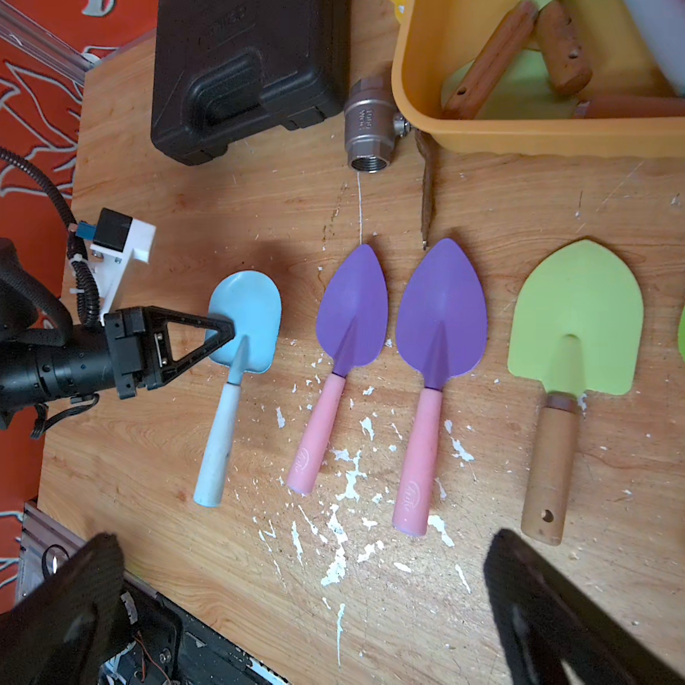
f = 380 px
Measured along the approach axis, the fingertips are short of the purple-bladed shovel seen at (444, 312) by 0.225 meters.
The lateral shift required before the jaws line up with the light blue shovel seen at (246, 301) is 0.059 meters left.
For alignment with the purple-bladed shovel seen at (444, 312), the direction of travel is right.
The distance from the camera to the light blue shovel seen at (246, 301) is 0.370 meters.
